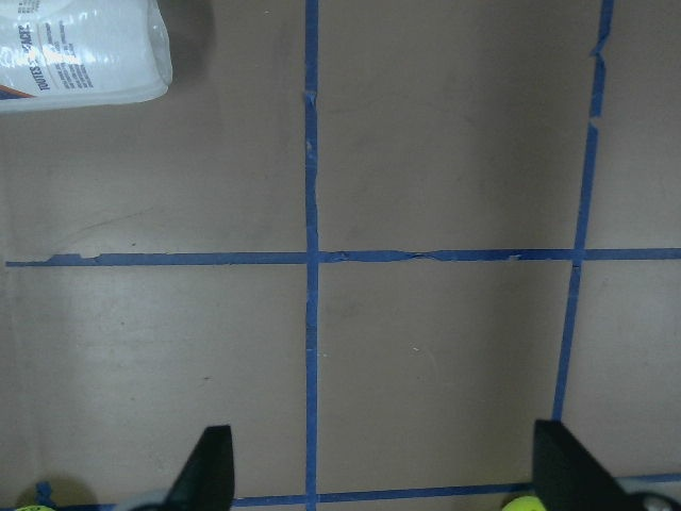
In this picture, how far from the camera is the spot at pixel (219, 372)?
Depth: 17.2 inches.
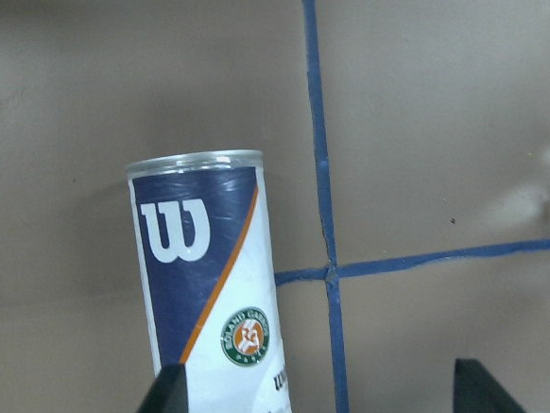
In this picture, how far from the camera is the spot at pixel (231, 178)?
Depth: 8.7 inches.
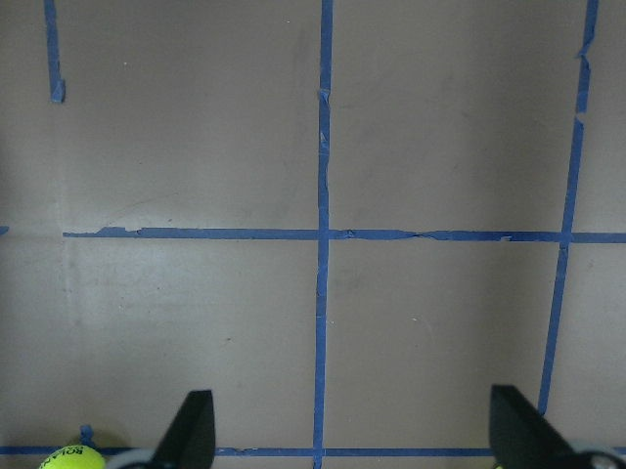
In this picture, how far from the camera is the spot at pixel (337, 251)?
Depth: 17.4 inches.
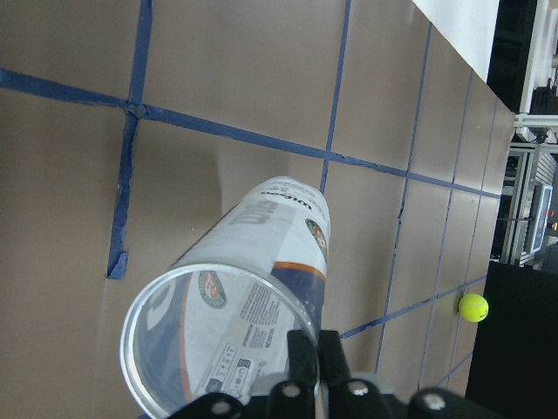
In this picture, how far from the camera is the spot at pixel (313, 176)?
Depth: 17.6 inches.
